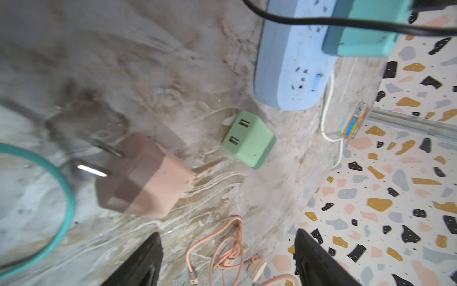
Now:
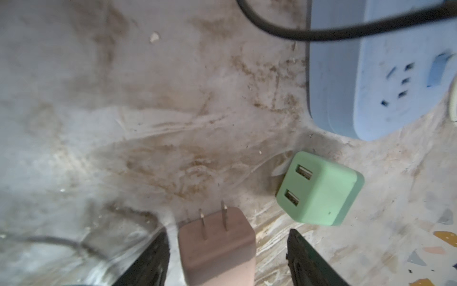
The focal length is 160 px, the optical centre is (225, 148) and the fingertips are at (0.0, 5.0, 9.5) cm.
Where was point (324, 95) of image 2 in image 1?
[265, 70]
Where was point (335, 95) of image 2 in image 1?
[271, 71]
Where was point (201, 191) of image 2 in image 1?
[171, 114]
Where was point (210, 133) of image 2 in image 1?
[189, 66]
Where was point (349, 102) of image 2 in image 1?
[277, 76]
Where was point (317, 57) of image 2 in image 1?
[265, 45]
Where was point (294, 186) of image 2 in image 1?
[237, 133]
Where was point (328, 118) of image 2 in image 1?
[264, 87]
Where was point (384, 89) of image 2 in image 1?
[293, 78]
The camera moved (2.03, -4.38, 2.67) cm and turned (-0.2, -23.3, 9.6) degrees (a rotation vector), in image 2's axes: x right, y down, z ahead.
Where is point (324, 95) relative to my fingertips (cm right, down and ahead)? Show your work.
Same point in image 1: (265, 70)
Lens distortion: small, but non-square pixels can throw off triangulation
Depth ~ 8.6 cm
Right of the camera ~ 5.3 cm
Down from the camera ~ -2.7 cm
Offset = (right, down, depth) - fingertips = (5.3, -2.7, 8.6) - (0.0, 5.0, 9.5) = (5.3, -7.7, -0.9) cm
Between the fingers? no
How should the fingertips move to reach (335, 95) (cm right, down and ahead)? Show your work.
Same point in image 1: (271, 71)
Lens distortion: small, but non-square pixels can throw off triangulation
Depth ~ 8.0 cm
Right of the camera ~ 5.5 cm
Down from the camera ~ -2.5 cm
Offset = (right, down, depth) - fingertips = (5.5, -2.5, 8.0) - (0.0, 5.0, 9.5) = (5.5, -7.5, -1.5) cm
Between the fingers? no
